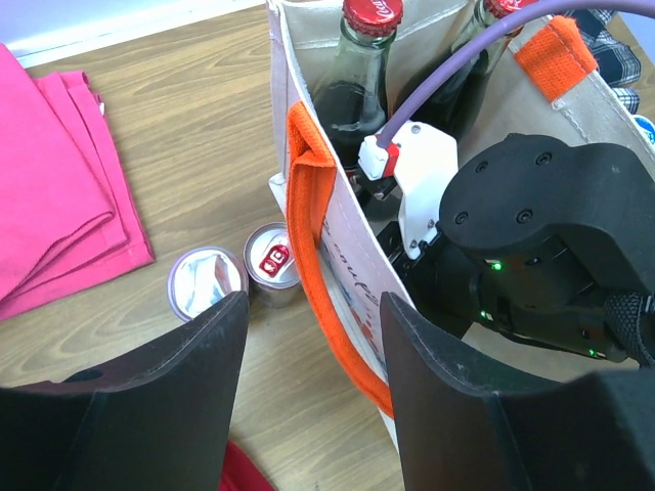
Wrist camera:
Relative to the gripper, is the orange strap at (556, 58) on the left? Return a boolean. False
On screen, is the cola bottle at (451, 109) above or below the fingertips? Above.
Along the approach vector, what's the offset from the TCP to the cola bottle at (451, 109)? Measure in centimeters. 15.9 centimeters.
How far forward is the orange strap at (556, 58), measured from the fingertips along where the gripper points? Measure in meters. 0.155 meters.
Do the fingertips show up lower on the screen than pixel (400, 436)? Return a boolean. False.
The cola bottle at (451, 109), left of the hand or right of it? Right.
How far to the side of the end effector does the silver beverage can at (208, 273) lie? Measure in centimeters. Left: 7.7 centimeters.
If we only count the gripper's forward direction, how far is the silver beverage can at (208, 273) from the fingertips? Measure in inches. 3.2 inches.
